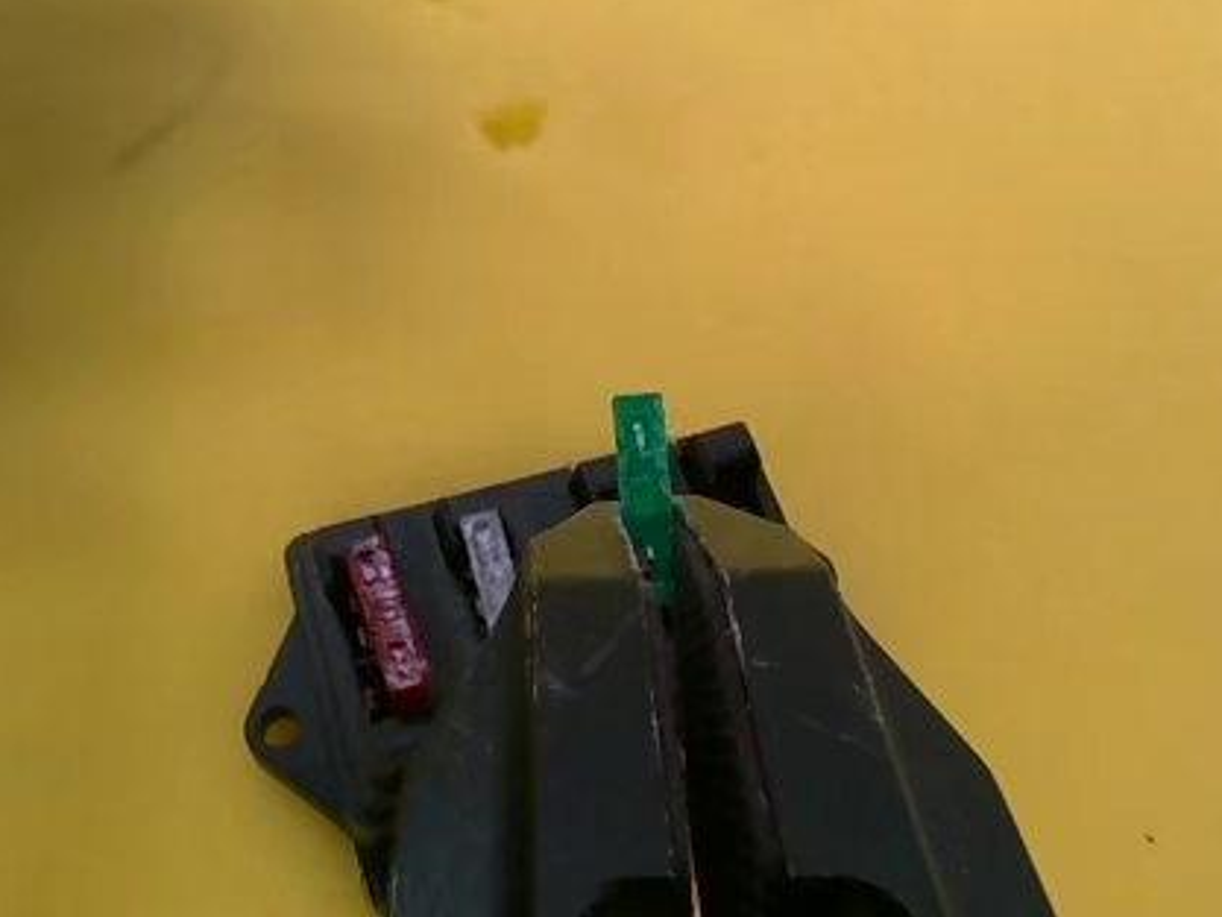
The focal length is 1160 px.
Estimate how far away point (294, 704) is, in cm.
14.6
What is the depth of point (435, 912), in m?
0.060
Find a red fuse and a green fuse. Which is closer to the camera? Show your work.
Red fuse: at (402, 657), depth ≈ 13.5 cm
Green fuse: at (649, 508), depth ≈ 9.3 cm
Comparison: 9.3 < 13.5
Closer: green fuse
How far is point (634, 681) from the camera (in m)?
0.069
